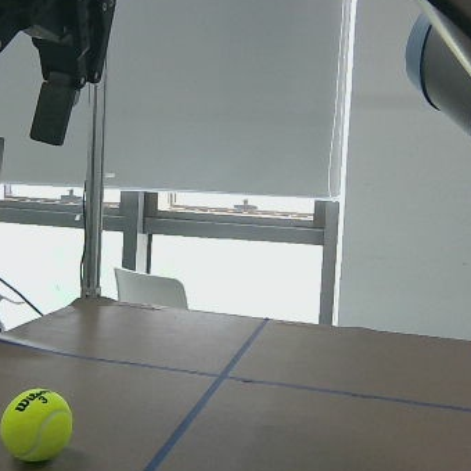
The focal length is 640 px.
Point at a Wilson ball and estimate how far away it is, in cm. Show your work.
Position in the image: (38, 417)
Opposite edges: (36, 388), (36, 460)
Apparent size = 460 − 388 = 72 px
Physical size ≈ 6.6 cm
Distance = focal length × physical size / apparent size = 640 × 6.6 / 72 = 58.7 cm
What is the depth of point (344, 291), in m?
2.484
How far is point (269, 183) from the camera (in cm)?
261.0
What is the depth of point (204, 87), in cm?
265.5
